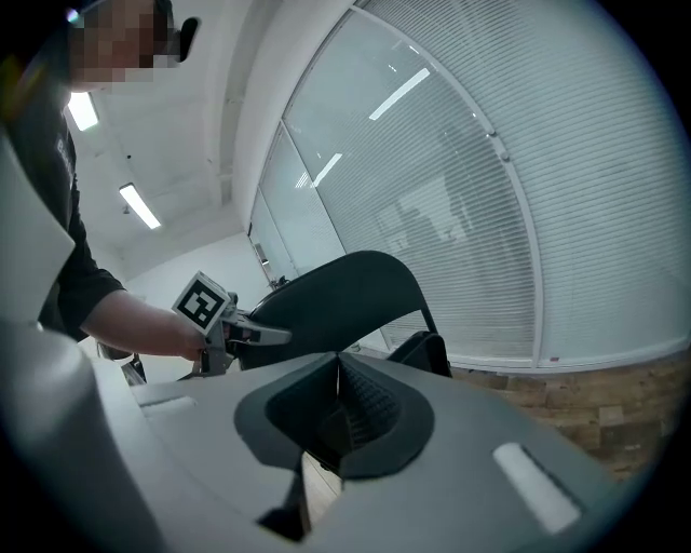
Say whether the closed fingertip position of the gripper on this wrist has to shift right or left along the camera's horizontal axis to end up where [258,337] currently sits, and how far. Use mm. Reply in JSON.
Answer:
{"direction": "left", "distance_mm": 129}

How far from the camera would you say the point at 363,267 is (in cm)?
35.8

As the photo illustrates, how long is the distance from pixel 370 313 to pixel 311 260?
1.556 m

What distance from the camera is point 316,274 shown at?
0.319 m

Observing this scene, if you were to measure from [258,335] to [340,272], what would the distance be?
0.193m

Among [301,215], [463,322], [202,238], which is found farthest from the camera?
[202,238]

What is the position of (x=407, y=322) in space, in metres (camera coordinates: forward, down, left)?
(1.176, 0.370, -0.478)

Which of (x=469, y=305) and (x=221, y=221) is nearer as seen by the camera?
(x=469, y=305)

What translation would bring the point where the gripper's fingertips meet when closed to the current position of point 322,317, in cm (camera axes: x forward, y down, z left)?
(20.2, 3.0, 3.7)

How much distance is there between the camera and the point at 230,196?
10.251 feet

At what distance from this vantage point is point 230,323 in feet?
0.695

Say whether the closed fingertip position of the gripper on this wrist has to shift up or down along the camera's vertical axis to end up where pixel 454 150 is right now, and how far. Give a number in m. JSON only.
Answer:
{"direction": "up", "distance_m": 0.608}

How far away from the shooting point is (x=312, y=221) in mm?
1511

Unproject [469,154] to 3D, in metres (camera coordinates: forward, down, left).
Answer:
(0.511, -0.519, -0.540)

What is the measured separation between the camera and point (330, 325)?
31.3cm

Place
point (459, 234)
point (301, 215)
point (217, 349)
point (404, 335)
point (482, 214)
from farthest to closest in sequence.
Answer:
1. point (301, 215)
2. point (404, 335)
3. point (459, 234)
4. point (482, 214)
5. point (217, 349)

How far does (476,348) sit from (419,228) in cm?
84.4

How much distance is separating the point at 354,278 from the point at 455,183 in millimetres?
703

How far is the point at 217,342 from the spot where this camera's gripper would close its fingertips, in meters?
0.210

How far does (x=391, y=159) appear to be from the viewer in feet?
2.522

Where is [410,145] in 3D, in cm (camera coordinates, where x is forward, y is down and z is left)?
(66.2, -65.0, -33.1)

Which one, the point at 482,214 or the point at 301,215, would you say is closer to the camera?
the point at 482,214

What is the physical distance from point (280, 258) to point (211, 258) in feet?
6.818

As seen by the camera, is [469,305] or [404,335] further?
[404,335]

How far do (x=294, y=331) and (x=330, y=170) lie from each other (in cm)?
119.3

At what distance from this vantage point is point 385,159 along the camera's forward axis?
0.788 metres

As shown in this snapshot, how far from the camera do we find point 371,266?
366 mm
